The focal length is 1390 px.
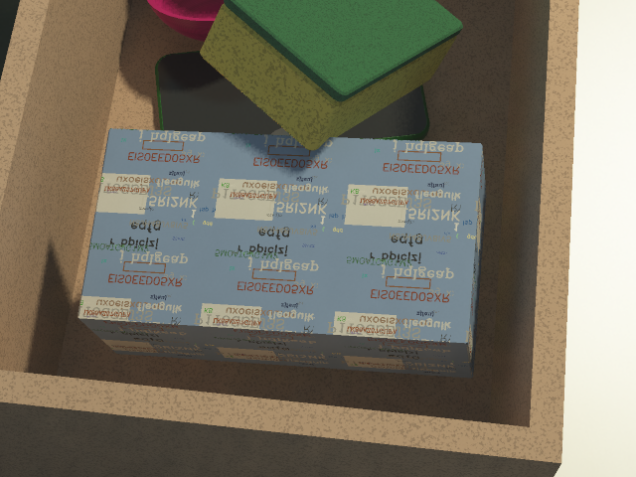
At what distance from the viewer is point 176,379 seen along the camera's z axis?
29.34 inches

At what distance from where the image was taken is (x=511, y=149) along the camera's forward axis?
2.532 feet

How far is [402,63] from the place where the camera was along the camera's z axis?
653 millimetres

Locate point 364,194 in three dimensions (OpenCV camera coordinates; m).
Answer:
(0.021, -0.020, 0.630)

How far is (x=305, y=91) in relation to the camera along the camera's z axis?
0.625 metres

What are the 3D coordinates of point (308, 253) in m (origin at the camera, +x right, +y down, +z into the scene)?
(-0.004, 0.007, 0.625)

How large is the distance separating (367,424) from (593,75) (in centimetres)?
35.3

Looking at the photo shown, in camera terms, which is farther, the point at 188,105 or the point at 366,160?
the point at 188,105

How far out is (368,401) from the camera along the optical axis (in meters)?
0.740

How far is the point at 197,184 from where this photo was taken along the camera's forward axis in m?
0.644

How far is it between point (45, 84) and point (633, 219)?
34.3cm

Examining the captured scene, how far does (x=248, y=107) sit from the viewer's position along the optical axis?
808 mm

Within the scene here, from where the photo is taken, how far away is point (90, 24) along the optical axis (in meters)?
0.741

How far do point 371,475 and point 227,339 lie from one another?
0.093m

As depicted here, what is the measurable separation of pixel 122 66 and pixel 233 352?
24.3 centimetres

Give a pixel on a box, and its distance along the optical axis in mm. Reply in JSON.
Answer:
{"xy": [288, 250], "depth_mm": 626}

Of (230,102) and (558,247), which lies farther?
(230,102)

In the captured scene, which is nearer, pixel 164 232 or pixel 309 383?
pixel 164 232
